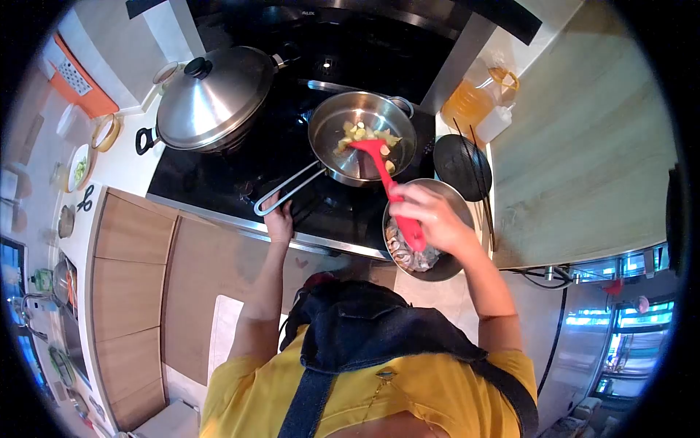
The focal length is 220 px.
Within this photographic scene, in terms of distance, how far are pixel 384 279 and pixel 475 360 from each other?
3.715 feet

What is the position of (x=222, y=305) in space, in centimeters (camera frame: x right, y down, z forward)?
(-77.0, 54.4, 121.3)

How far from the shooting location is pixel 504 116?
45.5 cm

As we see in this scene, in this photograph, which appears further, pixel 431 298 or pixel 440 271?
pixel 431 298

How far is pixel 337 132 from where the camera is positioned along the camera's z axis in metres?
0.550

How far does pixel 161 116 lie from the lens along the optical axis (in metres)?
0.389

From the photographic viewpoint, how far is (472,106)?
21.59 inches

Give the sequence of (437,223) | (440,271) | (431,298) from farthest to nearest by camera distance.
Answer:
(431,298) → (440,271) → (437,223)

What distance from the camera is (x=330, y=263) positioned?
1.298m

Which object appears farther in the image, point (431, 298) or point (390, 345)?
point (431, 298)

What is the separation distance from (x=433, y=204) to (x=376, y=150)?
0.687ft

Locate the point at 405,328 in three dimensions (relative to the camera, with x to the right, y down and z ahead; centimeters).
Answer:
(8.4, 14.4, 26.5)

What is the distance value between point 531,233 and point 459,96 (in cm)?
45.8

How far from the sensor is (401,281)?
131.6 centimetres

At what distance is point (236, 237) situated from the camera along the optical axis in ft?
4.486

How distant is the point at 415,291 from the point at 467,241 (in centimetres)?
115.1

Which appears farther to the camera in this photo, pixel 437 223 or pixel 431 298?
pixel 431 298

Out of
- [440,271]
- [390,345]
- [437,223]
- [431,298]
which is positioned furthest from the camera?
[431,298]

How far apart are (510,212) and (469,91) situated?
1.231 ft

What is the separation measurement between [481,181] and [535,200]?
0.198 meters

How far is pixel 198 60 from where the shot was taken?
1.078 feet

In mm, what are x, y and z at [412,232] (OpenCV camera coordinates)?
(93, 17, 289)

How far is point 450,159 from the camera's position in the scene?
664 millimetres
